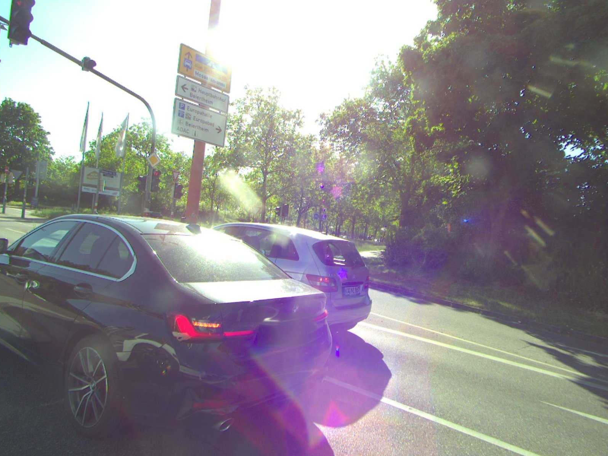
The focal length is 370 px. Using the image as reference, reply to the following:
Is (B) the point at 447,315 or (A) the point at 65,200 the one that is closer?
(B) the point at 447,315

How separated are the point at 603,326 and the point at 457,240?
275 inches

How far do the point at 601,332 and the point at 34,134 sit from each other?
6676 centimetres

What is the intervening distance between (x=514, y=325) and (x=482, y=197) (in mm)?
4864

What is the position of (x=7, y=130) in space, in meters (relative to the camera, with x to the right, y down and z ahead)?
(-44.91, -14.26, 60.00)

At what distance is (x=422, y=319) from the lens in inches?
329

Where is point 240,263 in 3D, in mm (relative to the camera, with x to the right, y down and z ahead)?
(-555, 297, 3318)

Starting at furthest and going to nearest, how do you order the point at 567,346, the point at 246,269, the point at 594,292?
the point at 594,292 → the point at 567,346 → the point at 246,269

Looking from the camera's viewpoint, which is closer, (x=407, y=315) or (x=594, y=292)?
(x=407, y=315)

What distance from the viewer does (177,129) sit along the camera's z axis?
42.1ft

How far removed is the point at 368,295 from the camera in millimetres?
5926

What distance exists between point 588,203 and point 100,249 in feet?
58.9

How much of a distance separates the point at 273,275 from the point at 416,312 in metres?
6.94

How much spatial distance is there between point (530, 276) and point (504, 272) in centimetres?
101

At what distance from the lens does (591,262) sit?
458 inches

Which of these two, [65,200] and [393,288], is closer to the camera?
[393,288]

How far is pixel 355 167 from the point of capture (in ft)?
97.1

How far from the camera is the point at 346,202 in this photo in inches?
1199

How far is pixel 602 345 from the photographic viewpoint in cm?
798

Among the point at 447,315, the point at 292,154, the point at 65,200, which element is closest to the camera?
the point at 447,315

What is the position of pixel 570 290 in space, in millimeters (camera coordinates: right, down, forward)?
(8182, 1843, 11030)

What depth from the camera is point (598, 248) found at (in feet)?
42.0

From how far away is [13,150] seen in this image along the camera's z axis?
53.3 metres
